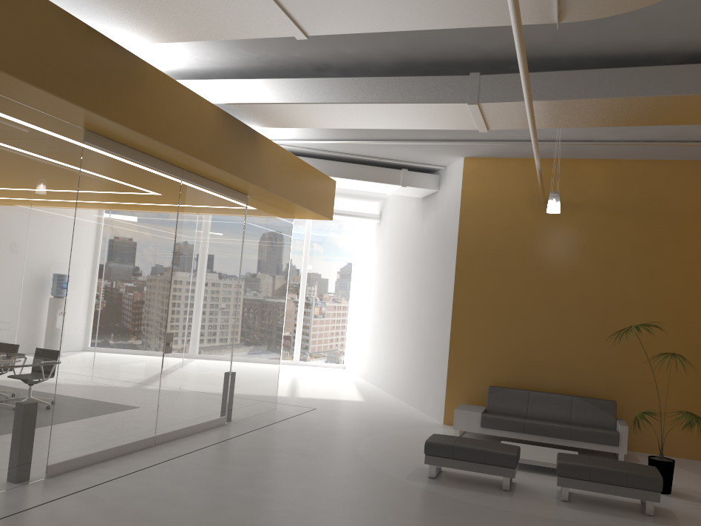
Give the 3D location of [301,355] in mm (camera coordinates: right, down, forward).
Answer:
(-1392, 2615, 18531)

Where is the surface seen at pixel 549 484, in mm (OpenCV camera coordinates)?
(2261, 2526, 7479)

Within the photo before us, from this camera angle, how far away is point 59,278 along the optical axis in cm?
603

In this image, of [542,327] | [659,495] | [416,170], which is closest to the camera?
[659,495]

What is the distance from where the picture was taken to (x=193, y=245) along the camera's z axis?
8.19m

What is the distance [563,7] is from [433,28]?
1015mm

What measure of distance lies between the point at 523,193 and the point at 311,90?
4855 millimetres

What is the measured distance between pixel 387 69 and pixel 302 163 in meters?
3.00

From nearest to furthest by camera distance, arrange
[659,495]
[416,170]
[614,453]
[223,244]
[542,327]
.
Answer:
[659,495], [223,244], [614,453], [542,327], [416,170]

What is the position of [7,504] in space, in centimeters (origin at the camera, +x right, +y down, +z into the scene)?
(-277, 195, 526)

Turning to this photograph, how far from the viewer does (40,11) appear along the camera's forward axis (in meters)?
4.99

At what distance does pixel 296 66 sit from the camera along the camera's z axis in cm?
751

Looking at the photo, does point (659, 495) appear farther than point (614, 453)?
No

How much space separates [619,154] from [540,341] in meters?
3.15

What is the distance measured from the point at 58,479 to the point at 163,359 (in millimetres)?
1974

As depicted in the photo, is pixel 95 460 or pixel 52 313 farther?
pixel 95 460

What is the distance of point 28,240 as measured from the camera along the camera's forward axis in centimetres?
566

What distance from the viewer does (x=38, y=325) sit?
583 centimetres

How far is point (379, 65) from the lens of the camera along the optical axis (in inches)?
286

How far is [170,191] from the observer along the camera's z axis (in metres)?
7.65

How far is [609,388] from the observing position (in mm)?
10162

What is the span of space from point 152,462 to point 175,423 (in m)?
1.17
